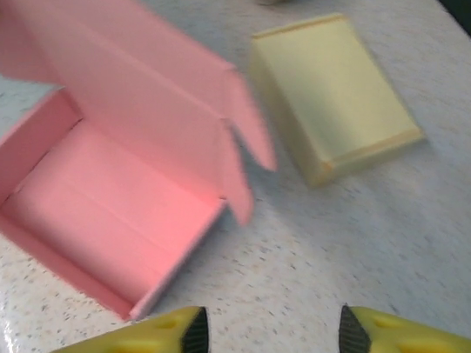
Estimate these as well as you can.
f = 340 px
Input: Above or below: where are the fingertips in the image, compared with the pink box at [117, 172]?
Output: below
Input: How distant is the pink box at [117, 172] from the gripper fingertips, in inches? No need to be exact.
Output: 9
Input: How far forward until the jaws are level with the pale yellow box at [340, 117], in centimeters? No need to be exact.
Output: 23
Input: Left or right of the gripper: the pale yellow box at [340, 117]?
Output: right
